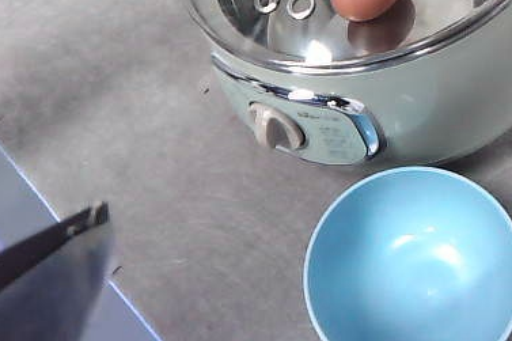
the plate at pixel (414, 273) separation from fingertips - 256 mm
